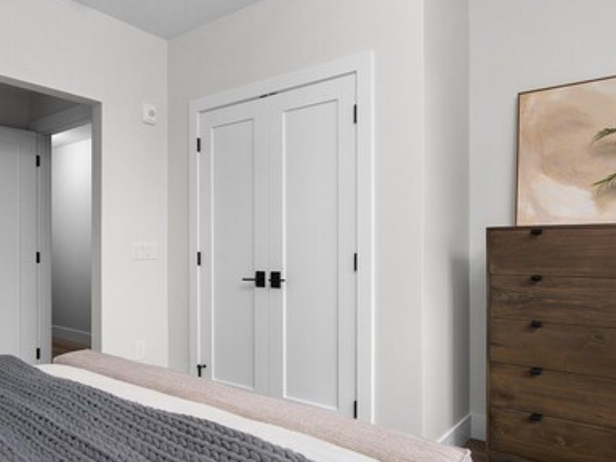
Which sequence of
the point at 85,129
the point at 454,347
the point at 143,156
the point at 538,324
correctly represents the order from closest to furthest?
the point at 538,324
the point at 454,347
the point at 143,156
the point at 85,129

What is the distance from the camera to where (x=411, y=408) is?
2.42 meters

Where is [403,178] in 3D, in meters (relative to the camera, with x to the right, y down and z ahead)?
(0.48, -0.26, 2.48)

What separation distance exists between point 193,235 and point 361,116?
1.46 m

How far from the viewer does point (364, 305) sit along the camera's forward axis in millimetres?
2559

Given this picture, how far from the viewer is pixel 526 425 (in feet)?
7.69

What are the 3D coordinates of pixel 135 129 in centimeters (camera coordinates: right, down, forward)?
(-121, -71, 336)

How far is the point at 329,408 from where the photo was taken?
2.69 metres

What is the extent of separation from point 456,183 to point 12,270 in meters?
3.58

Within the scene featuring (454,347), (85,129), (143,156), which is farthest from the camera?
(85,129)

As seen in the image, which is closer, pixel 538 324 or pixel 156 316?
pixel 538 324

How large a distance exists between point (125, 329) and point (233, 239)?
98 centimetres

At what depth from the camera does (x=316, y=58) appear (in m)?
2.81

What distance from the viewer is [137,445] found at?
101cm

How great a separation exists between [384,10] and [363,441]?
2178 millimetres

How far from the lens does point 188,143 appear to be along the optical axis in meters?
3.41

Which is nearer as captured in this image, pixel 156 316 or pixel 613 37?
pixel 613 37

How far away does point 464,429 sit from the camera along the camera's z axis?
9.60ft

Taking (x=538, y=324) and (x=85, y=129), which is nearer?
(x=538, y=324)

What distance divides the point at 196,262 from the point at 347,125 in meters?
1.43

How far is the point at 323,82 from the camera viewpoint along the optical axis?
277 cm

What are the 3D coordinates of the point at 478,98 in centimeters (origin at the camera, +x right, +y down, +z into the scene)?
(104, -81, 304)

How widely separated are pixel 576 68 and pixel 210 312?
2.61 m
